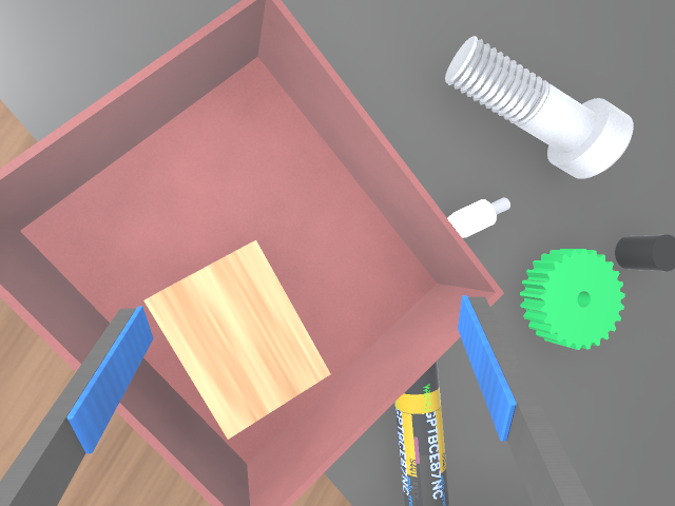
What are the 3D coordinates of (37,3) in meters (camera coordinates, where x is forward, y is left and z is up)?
(0.148, 0.103, 0.086)

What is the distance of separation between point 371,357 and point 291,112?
100 millimetres

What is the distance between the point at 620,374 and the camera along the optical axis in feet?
0.69

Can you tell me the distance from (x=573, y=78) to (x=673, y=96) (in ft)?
0.20

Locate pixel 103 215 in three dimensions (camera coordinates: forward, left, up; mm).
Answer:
(151, 82, 13)

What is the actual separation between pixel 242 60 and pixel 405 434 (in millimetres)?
153

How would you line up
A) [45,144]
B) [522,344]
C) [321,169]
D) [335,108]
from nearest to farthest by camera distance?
[45,144] < [335,108] < [321,169] < [522,344]

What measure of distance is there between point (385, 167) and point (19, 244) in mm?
119

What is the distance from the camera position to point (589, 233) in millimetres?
204

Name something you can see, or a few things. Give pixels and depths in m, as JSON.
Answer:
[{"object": "tray", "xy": [213, 190], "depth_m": 0.160}, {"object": "battery", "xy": [422, 443], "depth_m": 0.164}, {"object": "plug", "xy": [478, 216], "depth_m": 0.177}, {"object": "gear", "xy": [560, 294], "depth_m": 0.184}, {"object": "block", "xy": [238, 337], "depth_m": 0.130}, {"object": "cap", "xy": [647, 252], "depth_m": 0.191}]

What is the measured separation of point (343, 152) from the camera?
0.16 metres

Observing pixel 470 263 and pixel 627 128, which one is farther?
pixel 627 128

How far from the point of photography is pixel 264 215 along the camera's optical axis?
0.16 m

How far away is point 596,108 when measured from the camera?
0.18 m

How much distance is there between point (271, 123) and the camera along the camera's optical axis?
0.17m

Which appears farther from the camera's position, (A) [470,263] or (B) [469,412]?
(B) [469,412]

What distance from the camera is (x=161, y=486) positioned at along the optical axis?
0.16 metres

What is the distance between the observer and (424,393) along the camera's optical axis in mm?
164
